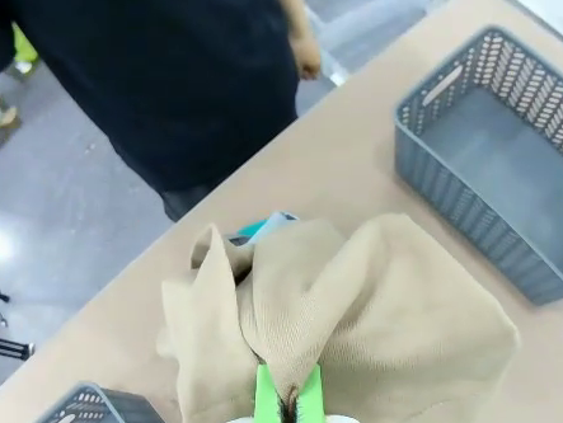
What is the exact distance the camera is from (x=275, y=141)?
64.5 cm

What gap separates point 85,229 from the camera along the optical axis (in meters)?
1.617

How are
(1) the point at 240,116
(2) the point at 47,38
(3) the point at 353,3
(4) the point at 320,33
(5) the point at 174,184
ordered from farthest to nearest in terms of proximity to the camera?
(3) the point at 353,3 → (4) the point at 320,33 → (5) the point at 174,184 → (1) the point at 240,116 → (2) the point at 47,38

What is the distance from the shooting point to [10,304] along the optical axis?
155.7cm

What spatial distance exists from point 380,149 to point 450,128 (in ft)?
0.347

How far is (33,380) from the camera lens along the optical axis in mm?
567

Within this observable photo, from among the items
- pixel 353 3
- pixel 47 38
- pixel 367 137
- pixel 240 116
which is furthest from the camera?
pixel 353 3

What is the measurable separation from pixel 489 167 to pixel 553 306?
0.671 feet

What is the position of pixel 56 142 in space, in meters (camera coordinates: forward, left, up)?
(1.786, 0.948, 0.303)

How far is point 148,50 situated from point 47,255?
4.511 ft

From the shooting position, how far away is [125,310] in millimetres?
588

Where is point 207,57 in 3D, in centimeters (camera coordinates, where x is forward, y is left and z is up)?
(55.0, 9.0, 19.3)

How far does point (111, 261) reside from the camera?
5.108 ft

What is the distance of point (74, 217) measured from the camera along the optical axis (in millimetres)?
1642

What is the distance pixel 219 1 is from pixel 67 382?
53.5 centimetres

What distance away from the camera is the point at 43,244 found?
1.622m

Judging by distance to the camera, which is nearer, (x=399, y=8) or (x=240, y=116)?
(x=240, y=116)

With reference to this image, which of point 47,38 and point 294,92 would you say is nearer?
point 47,38

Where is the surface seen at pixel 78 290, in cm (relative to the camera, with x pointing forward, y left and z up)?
(153.7, 73.3, -27.7)

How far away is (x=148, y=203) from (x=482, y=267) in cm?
130.2

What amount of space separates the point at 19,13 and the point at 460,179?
0.499 m

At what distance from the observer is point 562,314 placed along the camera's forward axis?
504mm

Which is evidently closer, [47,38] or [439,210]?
[47,38]
